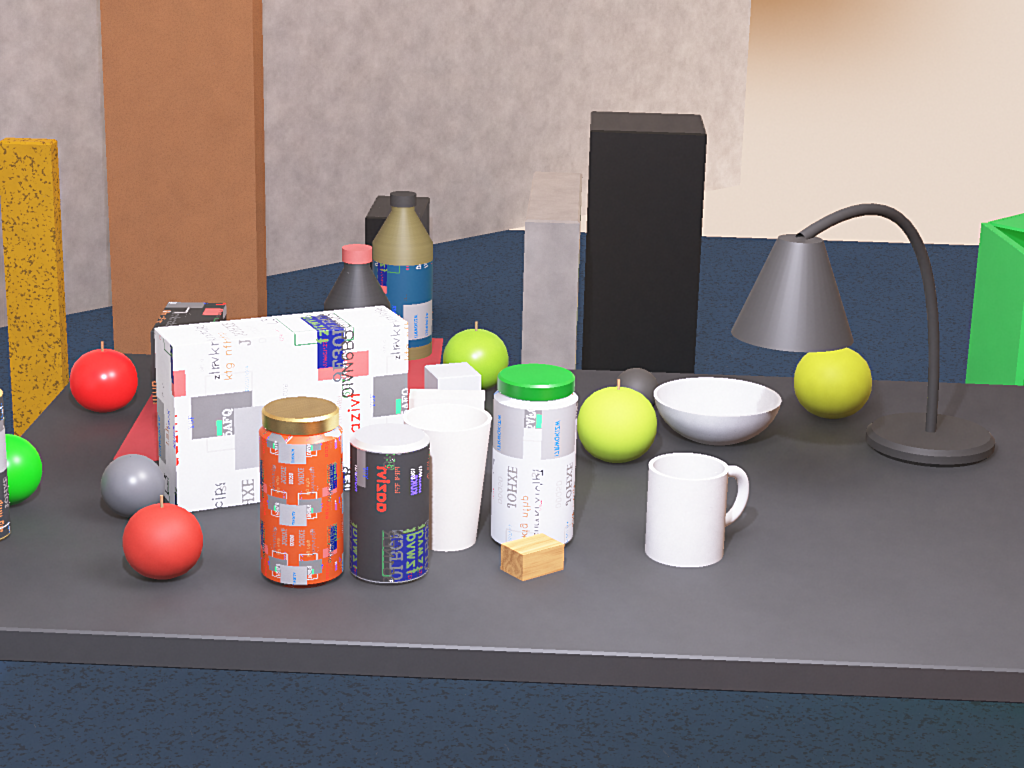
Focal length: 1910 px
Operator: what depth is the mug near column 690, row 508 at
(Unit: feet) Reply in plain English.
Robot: I'd estimate 5.3 feet.
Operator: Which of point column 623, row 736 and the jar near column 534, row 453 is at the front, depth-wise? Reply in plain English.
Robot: The jar near column 534, row 453 is in front.
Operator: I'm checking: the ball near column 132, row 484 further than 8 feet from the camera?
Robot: No.
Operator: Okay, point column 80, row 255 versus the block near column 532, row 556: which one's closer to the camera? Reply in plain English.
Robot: The block near column 532, row 556 is nearer the lens.
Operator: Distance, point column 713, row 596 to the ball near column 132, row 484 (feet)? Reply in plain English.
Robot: About 1.7 feet apart.
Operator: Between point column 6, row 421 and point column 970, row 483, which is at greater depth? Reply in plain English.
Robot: It would be point column 6, row 421.
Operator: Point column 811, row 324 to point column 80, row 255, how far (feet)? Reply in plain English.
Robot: My estimate is 13.2 feet.
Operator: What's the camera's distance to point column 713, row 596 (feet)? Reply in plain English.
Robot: 5.1 feet, roughly.
